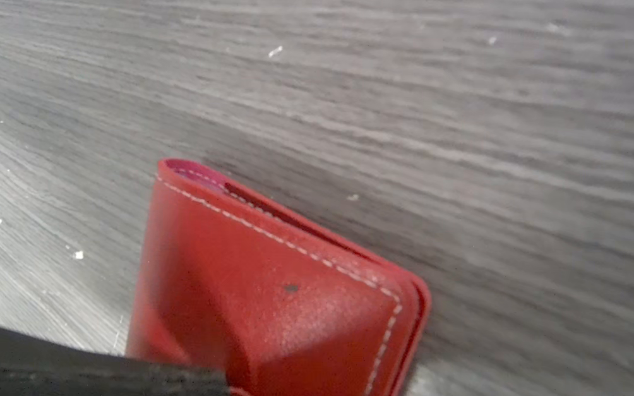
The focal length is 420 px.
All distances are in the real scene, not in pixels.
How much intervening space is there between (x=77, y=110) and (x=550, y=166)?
152mm

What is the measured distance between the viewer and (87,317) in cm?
16.1

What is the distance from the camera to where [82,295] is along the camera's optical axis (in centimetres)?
16.2

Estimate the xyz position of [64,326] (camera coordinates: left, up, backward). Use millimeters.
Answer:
(109, -51, -172)

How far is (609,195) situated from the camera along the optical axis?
2.96 inches

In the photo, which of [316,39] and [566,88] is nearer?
[566,88]

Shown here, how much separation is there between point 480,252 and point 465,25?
0.131ft

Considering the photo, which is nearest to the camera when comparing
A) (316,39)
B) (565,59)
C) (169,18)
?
(565,59)

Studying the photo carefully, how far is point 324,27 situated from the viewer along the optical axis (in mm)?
96

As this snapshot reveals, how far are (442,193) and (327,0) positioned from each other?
47 mm

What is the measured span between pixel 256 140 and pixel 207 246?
28mm

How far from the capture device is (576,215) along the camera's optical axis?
78 millimetres

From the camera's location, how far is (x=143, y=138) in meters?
0.132

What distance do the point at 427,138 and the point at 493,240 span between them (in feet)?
0.072

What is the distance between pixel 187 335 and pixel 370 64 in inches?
2.95

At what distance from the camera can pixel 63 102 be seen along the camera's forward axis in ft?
0.509

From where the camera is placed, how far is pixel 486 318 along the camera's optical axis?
0.087 meters

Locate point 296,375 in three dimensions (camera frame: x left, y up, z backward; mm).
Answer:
(5, -35, -91)

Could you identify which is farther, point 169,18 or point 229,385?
point 169,18

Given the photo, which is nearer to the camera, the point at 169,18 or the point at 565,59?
the point at 565,59

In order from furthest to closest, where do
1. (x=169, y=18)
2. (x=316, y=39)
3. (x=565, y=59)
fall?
1. (x=169, y=18)
2. (x=316, y=39)
3. (x=565, y=59)

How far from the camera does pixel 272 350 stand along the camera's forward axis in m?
0.094

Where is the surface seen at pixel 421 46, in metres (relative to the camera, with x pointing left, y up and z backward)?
(-0.020, 0.028, -0.086)
